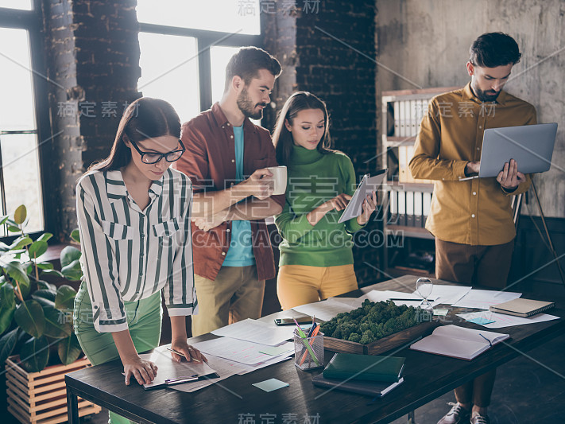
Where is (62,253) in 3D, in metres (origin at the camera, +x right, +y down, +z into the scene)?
(-1.11, 0.21, 2.91)

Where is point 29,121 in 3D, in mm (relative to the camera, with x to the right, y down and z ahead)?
(-1474, -528, 3358)

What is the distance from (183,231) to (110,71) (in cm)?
187

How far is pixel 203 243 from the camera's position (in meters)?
2.24

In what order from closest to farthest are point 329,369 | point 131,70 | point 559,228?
point 329,369
point 131,70
point 559,228

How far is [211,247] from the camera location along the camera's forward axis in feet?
7.32

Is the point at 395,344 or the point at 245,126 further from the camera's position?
the point at 245,126

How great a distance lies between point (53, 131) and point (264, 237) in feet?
5.68

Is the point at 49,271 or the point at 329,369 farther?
the point at 49,271

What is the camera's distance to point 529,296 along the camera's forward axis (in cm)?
227

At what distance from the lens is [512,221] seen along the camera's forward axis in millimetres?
2726

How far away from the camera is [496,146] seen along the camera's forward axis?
2471 mm

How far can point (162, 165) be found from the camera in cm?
160

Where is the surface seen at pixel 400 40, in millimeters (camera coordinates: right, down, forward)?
(991, -1438, 4842)

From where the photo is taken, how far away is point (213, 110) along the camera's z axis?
236cm

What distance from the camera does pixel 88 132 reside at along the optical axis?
3.21 meters

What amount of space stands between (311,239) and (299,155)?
38 cm

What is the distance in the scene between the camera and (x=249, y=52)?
7.55ft

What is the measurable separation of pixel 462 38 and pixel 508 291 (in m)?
2.71

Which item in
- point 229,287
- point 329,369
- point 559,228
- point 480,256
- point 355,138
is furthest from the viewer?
point 355,138

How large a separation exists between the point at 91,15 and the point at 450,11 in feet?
9.04

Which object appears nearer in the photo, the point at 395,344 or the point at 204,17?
the point at 395,344

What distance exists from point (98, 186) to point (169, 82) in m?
2.44
